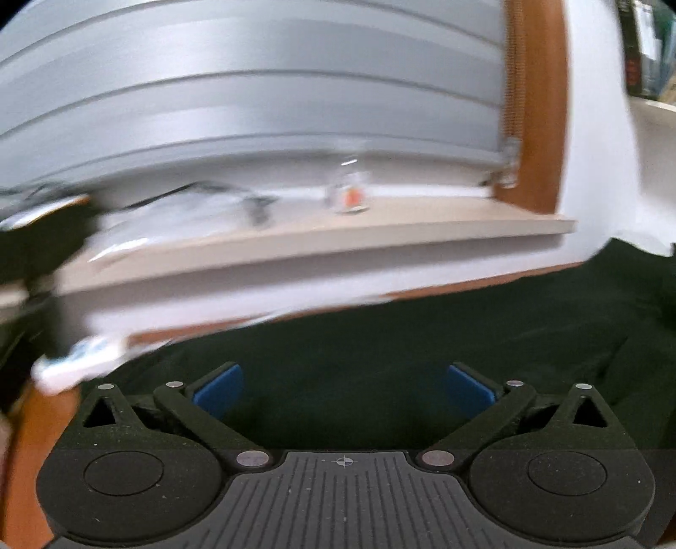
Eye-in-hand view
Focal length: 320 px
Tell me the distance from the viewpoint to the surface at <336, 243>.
33.2 centimeters
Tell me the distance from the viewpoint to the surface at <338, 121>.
36.8 centimeters
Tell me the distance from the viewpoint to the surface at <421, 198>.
47.9 centimeters
